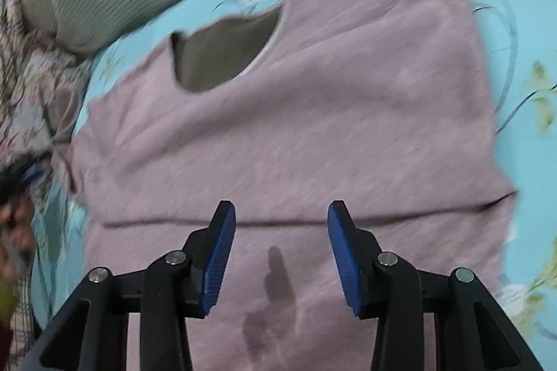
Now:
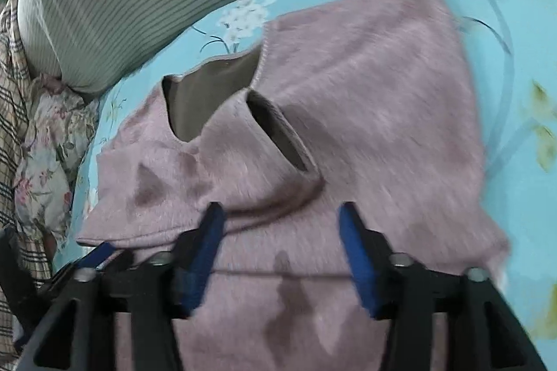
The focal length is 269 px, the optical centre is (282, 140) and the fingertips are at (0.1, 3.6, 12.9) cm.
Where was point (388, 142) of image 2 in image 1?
[409, 96]
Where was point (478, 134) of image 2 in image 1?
[490, 96]
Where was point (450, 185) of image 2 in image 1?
[467, 136]
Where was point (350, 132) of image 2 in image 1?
[371, 87]
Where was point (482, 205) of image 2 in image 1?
[494, 155]
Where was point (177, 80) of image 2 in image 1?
[185, 37]
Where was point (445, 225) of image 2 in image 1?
[462, 170]
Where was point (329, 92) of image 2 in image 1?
[350, 51]
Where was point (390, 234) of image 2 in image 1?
[409, 178]
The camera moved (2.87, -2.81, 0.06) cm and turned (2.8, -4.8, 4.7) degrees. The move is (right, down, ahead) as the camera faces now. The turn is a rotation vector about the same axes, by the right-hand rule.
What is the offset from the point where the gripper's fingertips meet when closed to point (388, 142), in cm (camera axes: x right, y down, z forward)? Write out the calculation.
Match in image 1: (409, 96)
Lens distortion: too large to triangulate
Estimated depth ~ 14.7 cm
Right of the camera ~ 6.2 cm
Down from the camera ~ 0.1 cm
From the fingertips = (right, down, depth) - fingertips = (6.2, 0.1, 14.7) - (0.1, 3.6, 12.9) = (6.1, -3.5, 1.8) cm
If I closed now, would that point be between the fingertips? no
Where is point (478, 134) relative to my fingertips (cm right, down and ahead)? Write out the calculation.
Match in image 1: (490, 96)
Lens distortion: too large to triangulate
Estimated depth ~ 11.5 cm
Right of the camera ~ 10.5 cm
Down from the camera ~ -0.3 cm
From the fingertips = (right, down, depth) - fingertips = (10.5, -0.3, 11.5) - (0.1, 3.6, 12.9) = (10.4, -3.9, -1.4) cm
If I closed now, would that point be between the fingertips? no
